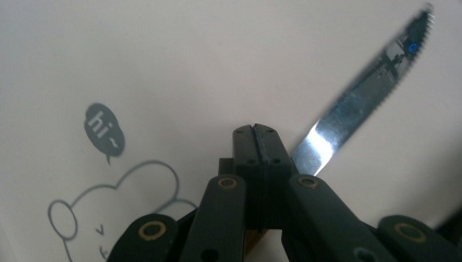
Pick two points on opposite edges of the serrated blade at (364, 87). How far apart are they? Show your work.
Physical size ≈ 1.5 cm
Opposite edges: (355, 79), (380, 102)
Size in the image = √((380 - 355)² + (102 - 79)²) = 34 px
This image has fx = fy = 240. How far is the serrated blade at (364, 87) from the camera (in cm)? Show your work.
Depth = focal length · physical size / size in the image = 240 · 1.5 / 34 = 10.6 cm
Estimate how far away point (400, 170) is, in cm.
10.4
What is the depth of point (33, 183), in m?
0.13
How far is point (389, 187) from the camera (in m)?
0.10
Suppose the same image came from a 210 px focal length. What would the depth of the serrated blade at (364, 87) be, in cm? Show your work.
Depth = focal length · physical size / size in the image = 210 · 1.5 / 34 = 9.3 cm
